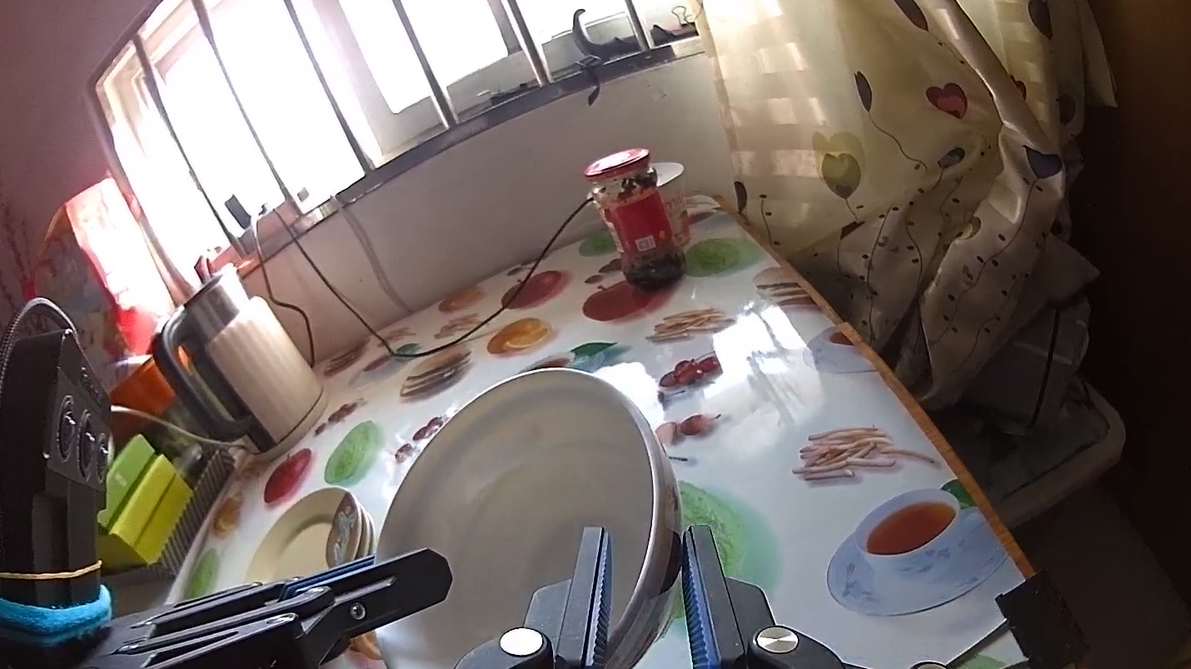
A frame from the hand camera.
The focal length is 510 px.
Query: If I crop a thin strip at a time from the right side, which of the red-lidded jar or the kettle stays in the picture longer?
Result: The kettle
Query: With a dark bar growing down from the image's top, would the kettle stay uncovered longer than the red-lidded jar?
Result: Yes
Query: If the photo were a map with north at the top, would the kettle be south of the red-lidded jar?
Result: Yes
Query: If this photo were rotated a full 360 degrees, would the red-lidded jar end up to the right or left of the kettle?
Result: Right
